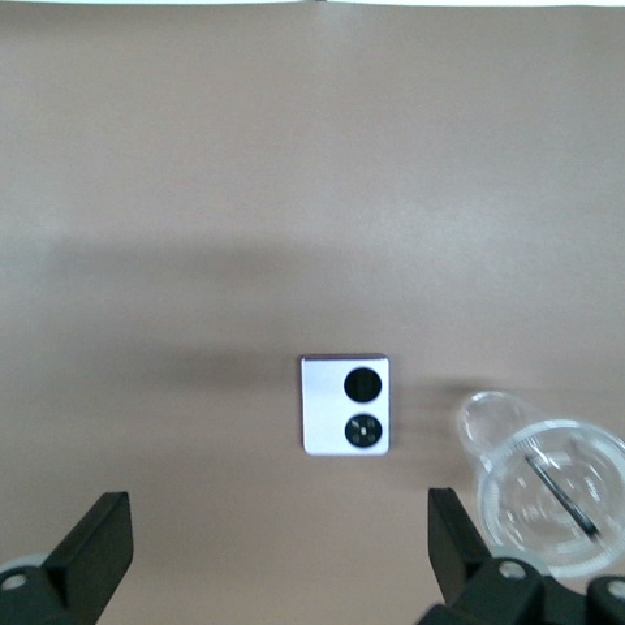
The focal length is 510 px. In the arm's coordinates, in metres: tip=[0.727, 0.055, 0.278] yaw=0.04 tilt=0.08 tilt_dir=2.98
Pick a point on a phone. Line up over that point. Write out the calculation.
Phone: pixel (345, 405)
Where the gripper would land: (322, 351)
Error right in the image ≈ 0.020 m
Error up in the image ≈ -0.046 m
Image right, in the arm's axes = (cos(yaw), sin(yaw)) = (cos(0.04), sin(0.04)) = (0.999, 0.040)
Image up, in the arm's axes = (-sin(yaw), cos(yaw)) = (-0.040, 0.999)
Move = error right · image right + error up · image up = 0.020 · (0.999, 0.040) + (-0.046) · (-0.040, 0.999) = (0.022, -0.045) m
New position = tip + move = (0.727, 0.055) + (0.022, -0.045) = (0.749, 0.010) m
Distance to move = √(0.022² + (-0.045)²) = 0.050 m
Lined up to begin with (within 0.02 m)? 0.050 ≥ 0.02, so no
